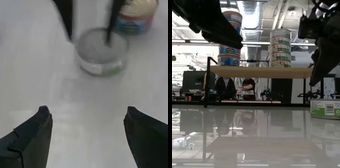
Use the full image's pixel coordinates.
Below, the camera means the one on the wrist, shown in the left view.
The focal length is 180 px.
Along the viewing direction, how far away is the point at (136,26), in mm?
333 millimetres
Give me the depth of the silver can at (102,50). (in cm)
26.3 centimetres
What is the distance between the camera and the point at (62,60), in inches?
12.9 inches
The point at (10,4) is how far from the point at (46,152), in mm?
473 millimetres
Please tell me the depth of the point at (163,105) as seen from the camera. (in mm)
263 millimetres
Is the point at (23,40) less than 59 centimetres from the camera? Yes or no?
yes
